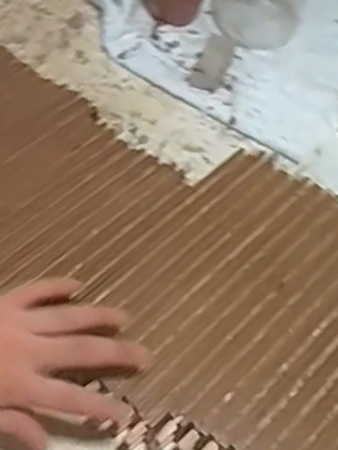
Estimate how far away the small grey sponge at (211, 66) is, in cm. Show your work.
Edges: (227, 37), (200, 89)
Physical span ≈ 6.3 cm
Span in pixels = √((227 - 200)² + (89 - 37)²) = 59 px
Focal length ≈ 590 px
Depth = focal length × physical span / span in pixels = 590 × 6.3 / 59 = 63.0 cm
